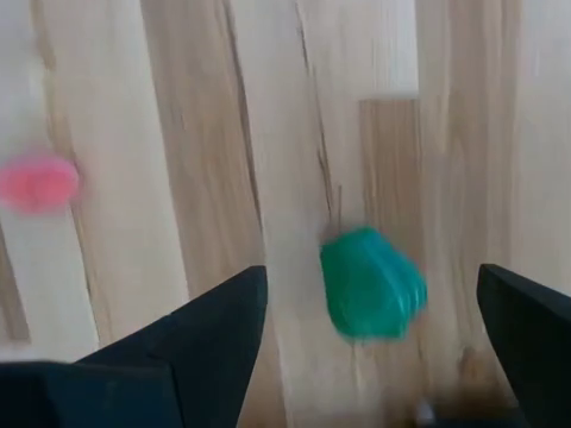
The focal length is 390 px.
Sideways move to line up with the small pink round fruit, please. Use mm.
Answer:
left by 150 mm
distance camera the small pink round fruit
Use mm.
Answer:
177 mm
